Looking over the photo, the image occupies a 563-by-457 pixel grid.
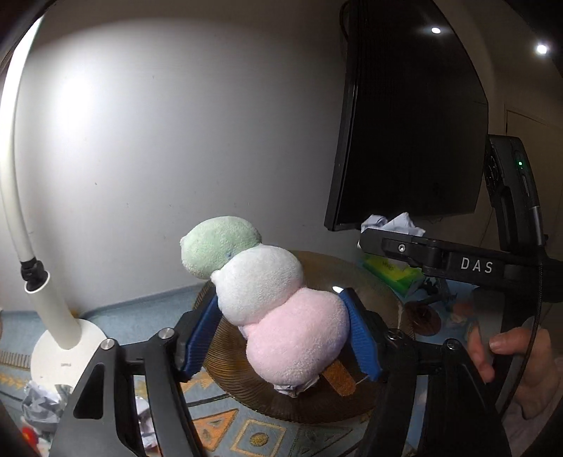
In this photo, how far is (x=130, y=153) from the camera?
0.185 metres

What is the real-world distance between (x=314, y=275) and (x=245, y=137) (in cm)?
22.3

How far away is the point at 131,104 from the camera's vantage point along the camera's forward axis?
0.161m

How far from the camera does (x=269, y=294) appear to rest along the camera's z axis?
97 mm

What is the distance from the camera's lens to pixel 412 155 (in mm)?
247

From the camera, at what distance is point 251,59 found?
0.658ft

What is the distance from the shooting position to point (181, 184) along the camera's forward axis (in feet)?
0.761

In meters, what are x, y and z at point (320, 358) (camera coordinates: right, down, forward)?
(0.017, 0.054, 0.082)

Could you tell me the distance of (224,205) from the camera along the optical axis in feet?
0.891

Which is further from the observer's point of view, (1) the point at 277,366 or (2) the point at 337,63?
(2) the point at 337,63

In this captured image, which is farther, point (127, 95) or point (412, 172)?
point (412, 172)

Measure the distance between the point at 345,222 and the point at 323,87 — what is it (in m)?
0.202

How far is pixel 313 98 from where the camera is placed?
26.2cm

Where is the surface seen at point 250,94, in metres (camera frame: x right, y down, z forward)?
(-0.036, -0.170, 0.223)

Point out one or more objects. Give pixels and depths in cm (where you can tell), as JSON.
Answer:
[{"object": "ribbed plate", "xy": [246, 397]}, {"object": "tablecloth", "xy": [225, 425]}, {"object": "plush toy", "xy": [267, 302], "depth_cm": 9.6}]

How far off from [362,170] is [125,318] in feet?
1.229

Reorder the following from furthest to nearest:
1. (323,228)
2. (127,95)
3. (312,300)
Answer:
1. (323,228)
2. (127,95)
3. (312,300)

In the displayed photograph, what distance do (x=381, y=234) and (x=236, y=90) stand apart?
0.222 meters
